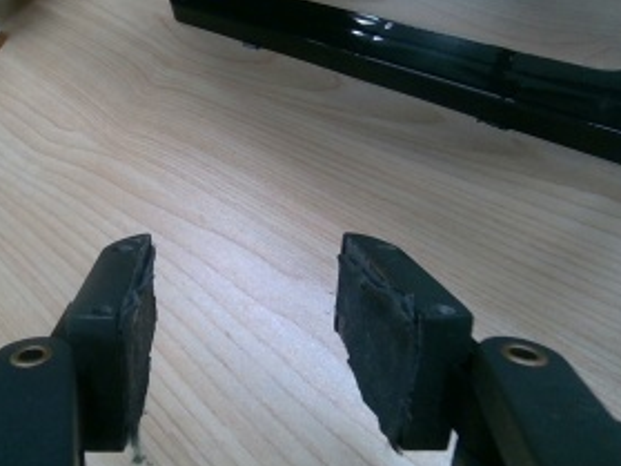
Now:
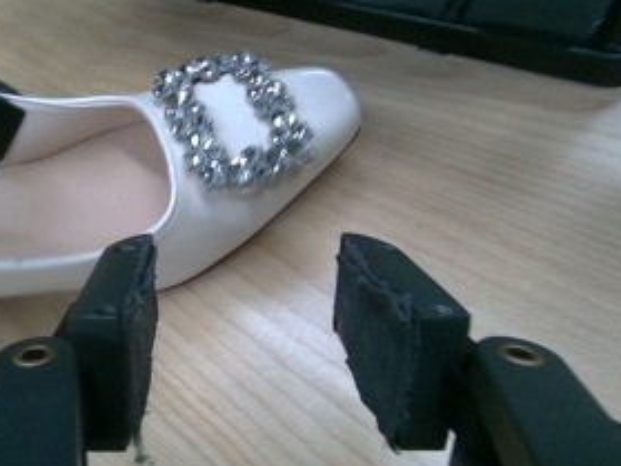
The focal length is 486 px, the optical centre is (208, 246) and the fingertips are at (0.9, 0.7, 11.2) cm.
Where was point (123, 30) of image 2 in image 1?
[167, 70]
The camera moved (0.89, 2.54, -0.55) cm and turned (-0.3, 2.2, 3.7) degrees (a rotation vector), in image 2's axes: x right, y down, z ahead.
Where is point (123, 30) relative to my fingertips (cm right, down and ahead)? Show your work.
In image 1: (167, 70)
Lens distortion: small
Without the rotation = (167, 70) rotated by (0.3, -2.2, -3.7) degrees = (137, 70)
Disparity in y = 70 − 30 = 40 px
Pixels from centre = 70 − 246 = -176 px
Depth = (focal length × move down − pixels from centre × move ahead) ÷ disparity = (486 × 2.54 − (-176) × (-0.55)) ÷ 40 = (1234.44 − 96.8) ÷ 40 = 1137.64 ÷ 40 = 28.4 cm
Right of the camera ≈ -4.9 cm
Down from the camera ≈ -12.8 cm
From the fingertips = (right, down, depth) − fingertips = (-4.9, -12.8, 28.4) − (0.9, 0.7, 11.2) = (-5.8, -13.5, 17.2) cm
Would closing now pinch that exact spot? no
